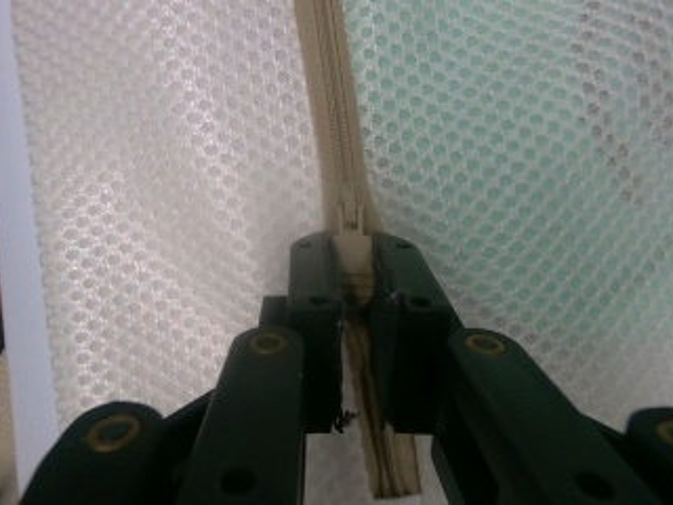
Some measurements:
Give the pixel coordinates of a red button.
red button not found
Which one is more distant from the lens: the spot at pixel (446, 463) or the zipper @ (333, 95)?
zipper @ (333, 95)
